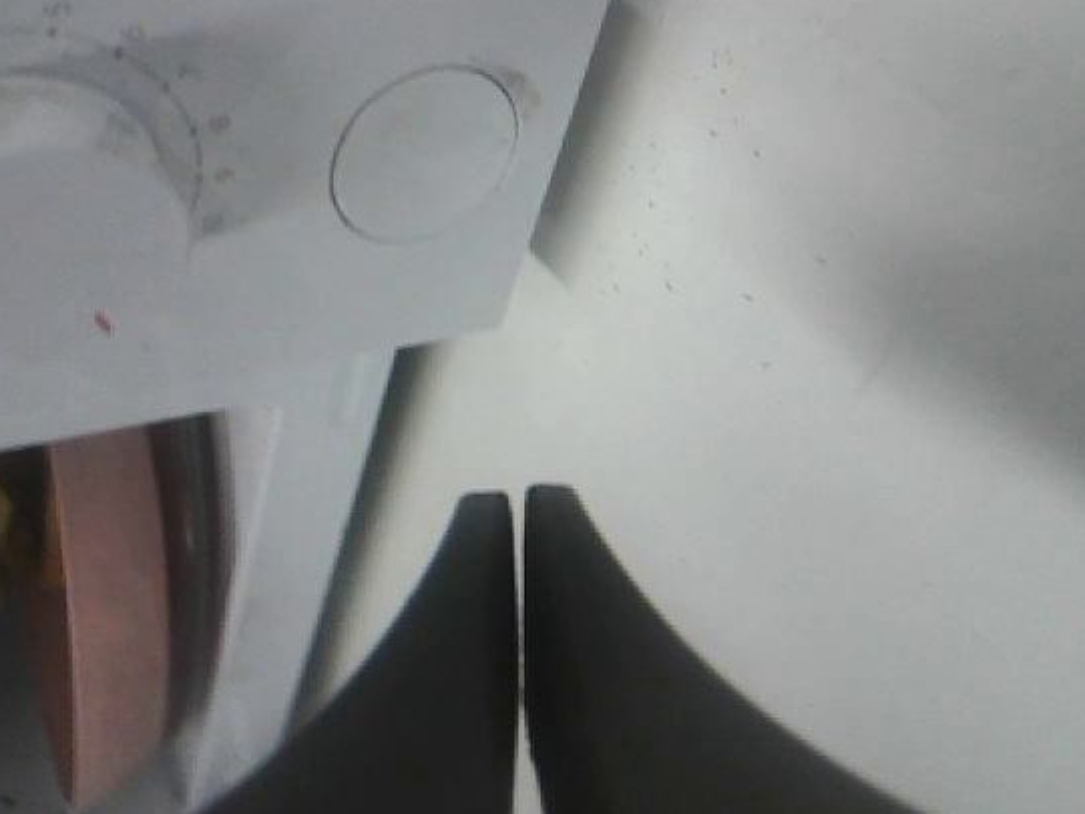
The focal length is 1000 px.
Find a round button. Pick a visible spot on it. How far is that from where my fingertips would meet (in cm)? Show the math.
Where the fingertips would meet: pixel (494, 563), depth ≈ 12.0 cm
Round button: pixel (426, 149), depth ≈ 16.8 cm
Forward = object depth - fingertip depth = 16.8 - 12.0 = 4.8 cm
Right of the fingertips ≈ -1.1 cm
Down from the fingertips ≈ -5.7 cm
Straight-line distance = √(forward² + right² + down²) = √(4.8² + (-1.1)² + (-5.7)²) = 7.5 cm
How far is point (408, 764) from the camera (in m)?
0.065
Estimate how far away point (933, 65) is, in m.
0.139
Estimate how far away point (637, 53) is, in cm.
18.9
